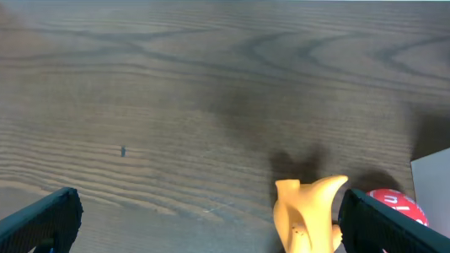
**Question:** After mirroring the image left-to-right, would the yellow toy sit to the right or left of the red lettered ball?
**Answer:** right

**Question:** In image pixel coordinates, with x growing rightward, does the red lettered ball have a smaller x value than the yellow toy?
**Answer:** no

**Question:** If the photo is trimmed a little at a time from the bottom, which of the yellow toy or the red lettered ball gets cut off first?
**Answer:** the yellow toy

